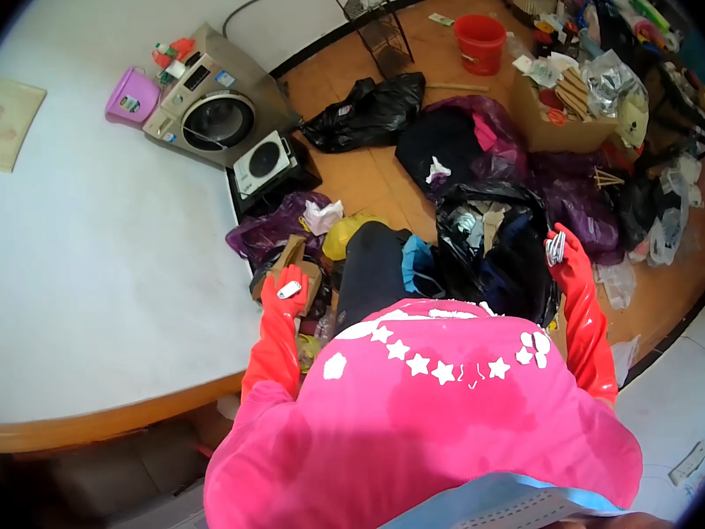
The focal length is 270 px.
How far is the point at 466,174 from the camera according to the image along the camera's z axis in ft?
3.843

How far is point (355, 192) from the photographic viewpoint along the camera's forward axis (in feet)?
4.980

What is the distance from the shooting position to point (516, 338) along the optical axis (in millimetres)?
237

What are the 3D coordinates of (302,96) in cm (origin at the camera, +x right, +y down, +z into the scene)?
(-37.4, -125.6, 172.8)

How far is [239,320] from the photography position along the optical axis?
1.416 metres

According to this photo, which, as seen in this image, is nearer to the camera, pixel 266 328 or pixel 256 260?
pixel 266 328

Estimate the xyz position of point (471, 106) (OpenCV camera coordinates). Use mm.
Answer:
(584, -767, 1069)

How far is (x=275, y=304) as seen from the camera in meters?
0.614

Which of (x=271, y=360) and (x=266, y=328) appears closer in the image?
(x=271, y=360)

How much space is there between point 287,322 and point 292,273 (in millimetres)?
163

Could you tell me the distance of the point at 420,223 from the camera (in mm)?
1425

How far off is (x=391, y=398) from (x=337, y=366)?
6.8 centimetres

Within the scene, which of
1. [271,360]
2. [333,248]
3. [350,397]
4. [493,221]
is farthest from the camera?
[333,248]

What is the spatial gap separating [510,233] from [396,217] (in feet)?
2.549

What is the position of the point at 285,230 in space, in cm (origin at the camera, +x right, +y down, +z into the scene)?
(-42.6, -21.9, 169.0)

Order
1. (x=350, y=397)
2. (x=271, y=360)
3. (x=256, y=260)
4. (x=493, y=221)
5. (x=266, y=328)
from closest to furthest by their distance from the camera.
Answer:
1. (x=350, y=397)
2. (x=271, y=360)
3. (x=266, y=328)
4. (x=493, y=221)
5. (x=256, y=260)

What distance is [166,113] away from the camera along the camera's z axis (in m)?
1.062

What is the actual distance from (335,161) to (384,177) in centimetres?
35.5

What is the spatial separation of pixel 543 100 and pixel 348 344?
1.253 meters

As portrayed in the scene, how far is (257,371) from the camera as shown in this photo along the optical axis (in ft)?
1.432

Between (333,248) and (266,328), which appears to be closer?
(266,328)

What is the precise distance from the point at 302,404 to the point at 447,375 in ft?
0.439

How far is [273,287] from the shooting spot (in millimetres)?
655
